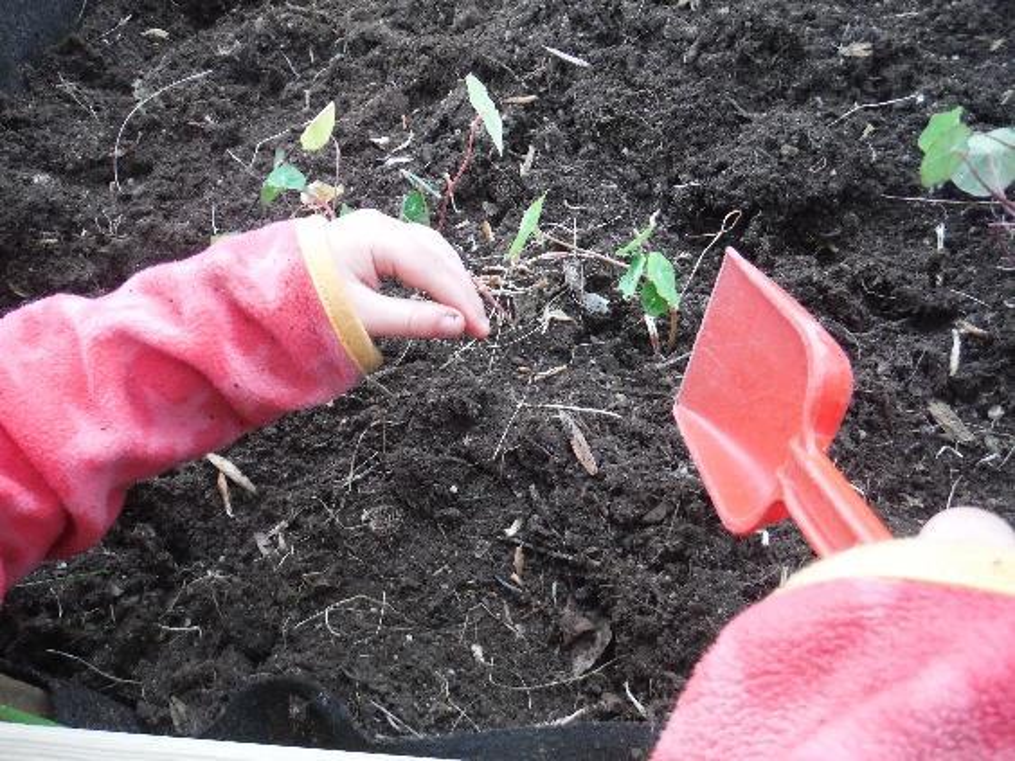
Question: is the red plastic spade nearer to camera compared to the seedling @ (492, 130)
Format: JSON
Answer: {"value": true}

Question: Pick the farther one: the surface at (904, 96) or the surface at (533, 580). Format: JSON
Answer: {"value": "surface at (904, 96)"}

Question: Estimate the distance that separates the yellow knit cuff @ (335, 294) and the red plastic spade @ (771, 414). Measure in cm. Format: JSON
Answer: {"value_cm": 20.0}

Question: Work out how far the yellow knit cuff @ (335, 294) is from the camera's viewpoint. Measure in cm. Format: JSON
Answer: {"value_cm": 72.0}

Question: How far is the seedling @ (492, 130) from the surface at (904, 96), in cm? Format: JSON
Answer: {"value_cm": 27.3}

